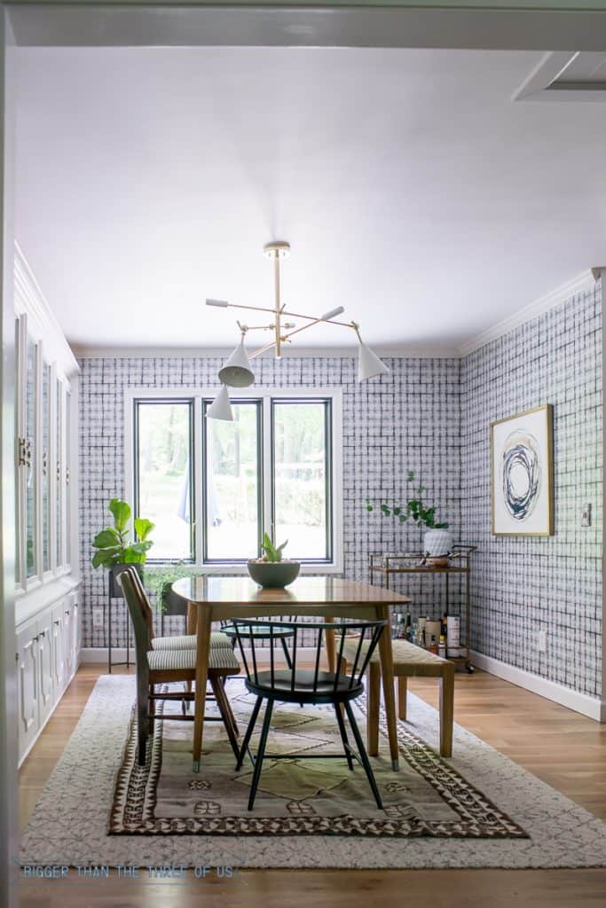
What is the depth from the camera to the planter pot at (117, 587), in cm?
659.8
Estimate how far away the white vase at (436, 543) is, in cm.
681.2
